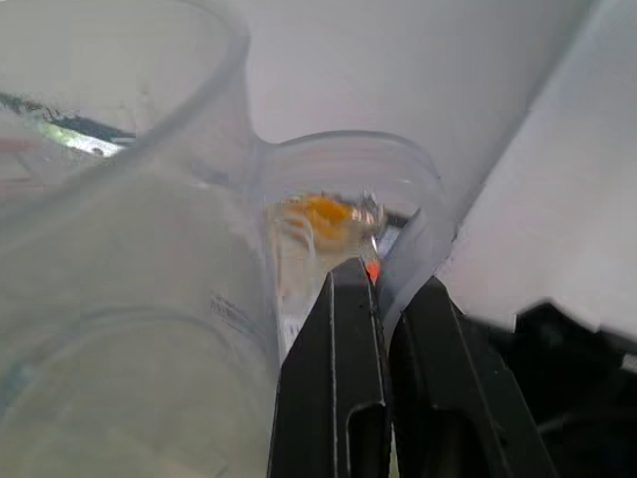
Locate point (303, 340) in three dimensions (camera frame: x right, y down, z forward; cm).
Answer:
(-0.2, 1.5, 6.8)

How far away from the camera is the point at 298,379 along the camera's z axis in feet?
0.205

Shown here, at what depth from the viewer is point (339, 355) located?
2.51 inches

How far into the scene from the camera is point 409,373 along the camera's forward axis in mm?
66

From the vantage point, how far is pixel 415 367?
2.57 inches

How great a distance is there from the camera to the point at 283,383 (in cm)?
6.4

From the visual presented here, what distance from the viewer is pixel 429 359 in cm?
6.6

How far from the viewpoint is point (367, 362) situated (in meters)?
0.063

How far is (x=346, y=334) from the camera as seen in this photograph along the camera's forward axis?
6.7cm

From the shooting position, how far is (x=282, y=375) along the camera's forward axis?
0.067 metres
